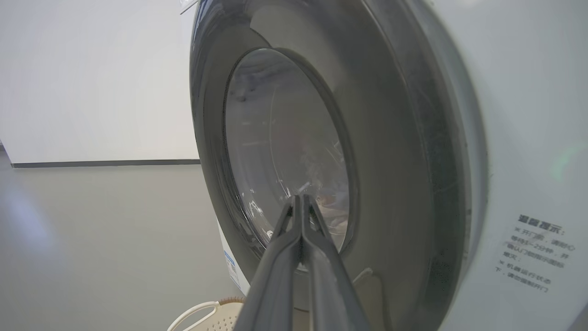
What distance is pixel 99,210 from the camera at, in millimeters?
I'd estimate 1001 millimeters.
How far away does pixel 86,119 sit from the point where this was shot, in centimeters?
It's roughly 129.3 centimeters from the lens.
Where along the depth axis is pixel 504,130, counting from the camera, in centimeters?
10.7 centimeters, roughly.
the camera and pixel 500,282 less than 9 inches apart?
Yes.
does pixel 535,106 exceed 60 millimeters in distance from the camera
Yes.
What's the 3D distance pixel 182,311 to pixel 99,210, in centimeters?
Looks like 74.6 centimeters.
